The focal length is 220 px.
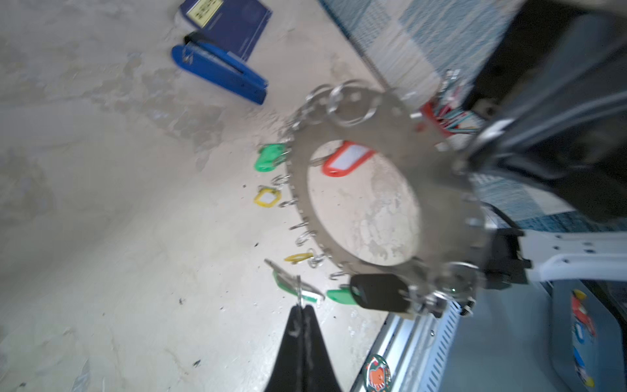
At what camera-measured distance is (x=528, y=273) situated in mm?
325

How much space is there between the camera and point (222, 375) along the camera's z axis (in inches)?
10.03

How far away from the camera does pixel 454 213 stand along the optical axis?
95 mm

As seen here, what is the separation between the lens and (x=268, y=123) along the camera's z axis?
1.327 feet

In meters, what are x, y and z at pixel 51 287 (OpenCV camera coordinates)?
(-0.249, 0.093, 0.220)

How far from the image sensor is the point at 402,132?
0.322ft

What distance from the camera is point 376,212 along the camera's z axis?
1.465ft

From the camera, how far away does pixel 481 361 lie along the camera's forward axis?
43.3cm

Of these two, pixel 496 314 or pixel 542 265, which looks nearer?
pixel 542 265

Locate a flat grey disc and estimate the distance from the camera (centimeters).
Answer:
(400,136), 9.9 centimeters

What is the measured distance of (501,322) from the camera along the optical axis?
1.635ft

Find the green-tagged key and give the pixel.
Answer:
(292, 284)

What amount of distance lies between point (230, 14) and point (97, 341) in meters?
0.523

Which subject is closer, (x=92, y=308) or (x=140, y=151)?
(x=92, y=308)

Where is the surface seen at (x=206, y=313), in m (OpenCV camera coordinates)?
(-0.114, 0.142, 0.268)

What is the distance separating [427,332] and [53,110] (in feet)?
2.120

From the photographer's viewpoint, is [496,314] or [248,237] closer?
[248,237]

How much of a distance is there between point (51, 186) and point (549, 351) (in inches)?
39.55

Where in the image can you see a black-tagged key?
[378, 295]

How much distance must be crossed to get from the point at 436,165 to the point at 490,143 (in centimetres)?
1.8
